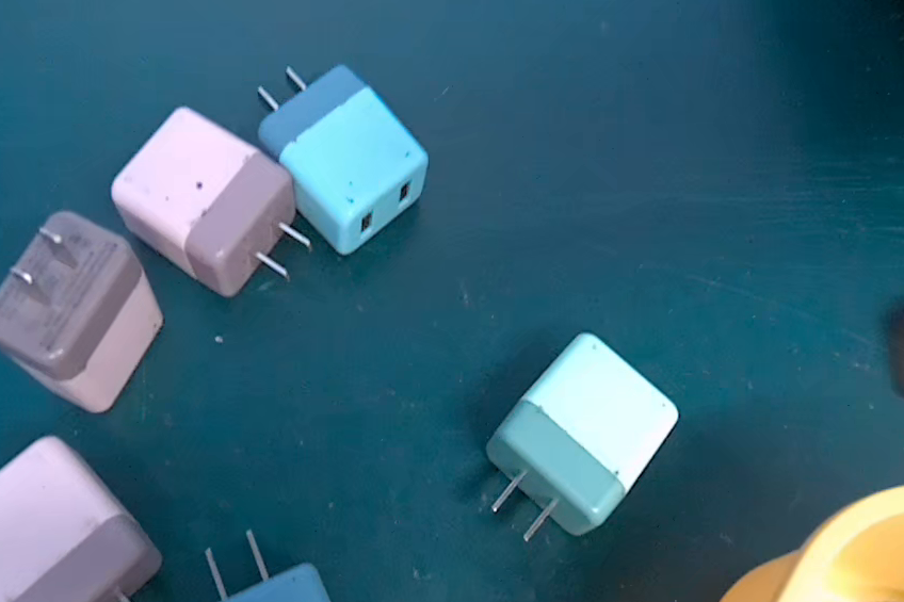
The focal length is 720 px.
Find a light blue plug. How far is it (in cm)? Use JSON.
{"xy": [338, 137], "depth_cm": 22.9}
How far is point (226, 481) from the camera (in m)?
0.224
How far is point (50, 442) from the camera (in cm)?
19.9
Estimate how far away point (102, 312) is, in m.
0.196
